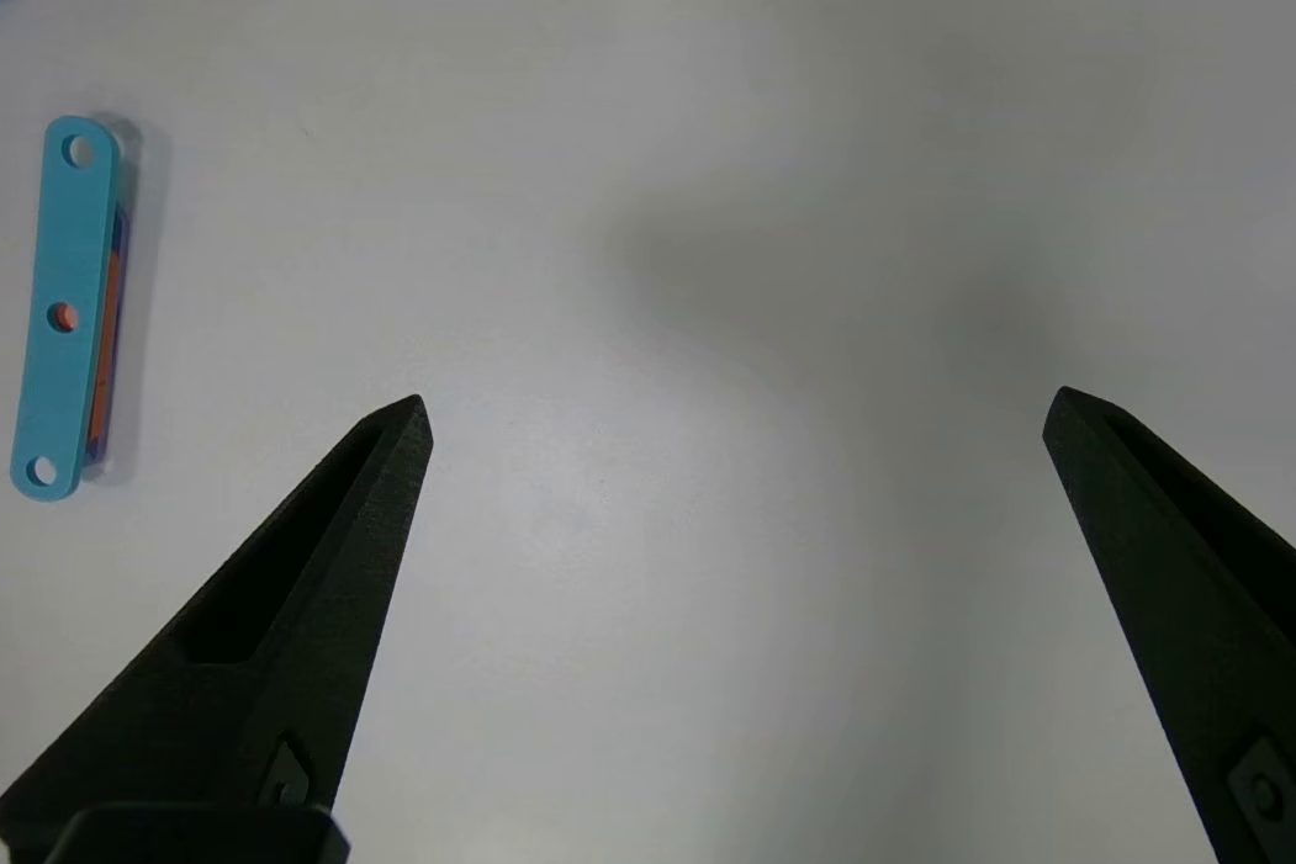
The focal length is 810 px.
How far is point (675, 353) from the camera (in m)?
0.258
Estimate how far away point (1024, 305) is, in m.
0.256
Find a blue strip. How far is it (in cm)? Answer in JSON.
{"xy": [75, 183], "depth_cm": 23.7}
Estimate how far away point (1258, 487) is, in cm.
26.7
